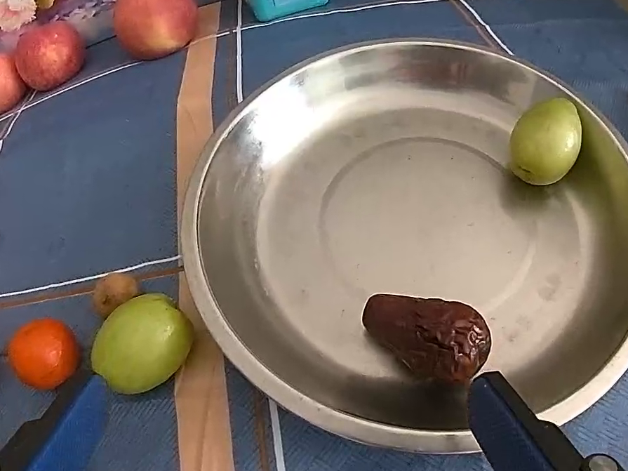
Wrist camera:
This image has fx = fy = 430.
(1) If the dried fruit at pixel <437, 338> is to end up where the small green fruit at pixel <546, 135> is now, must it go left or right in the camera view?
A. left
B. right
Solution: B
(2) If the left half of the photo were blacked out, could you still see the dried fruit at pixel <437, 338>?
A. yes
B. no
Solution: A
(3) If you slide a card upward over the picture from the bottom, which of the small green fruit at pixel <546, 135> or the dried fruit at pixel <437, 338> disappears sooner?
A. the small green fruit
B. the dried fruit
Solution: B
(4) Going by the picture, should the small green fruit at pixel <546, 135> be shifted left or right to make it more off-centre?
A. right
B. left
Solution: A
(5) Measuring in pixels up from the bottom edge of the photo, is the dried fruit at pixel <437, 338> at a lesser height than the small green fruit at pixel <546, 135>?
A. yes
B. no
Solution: A
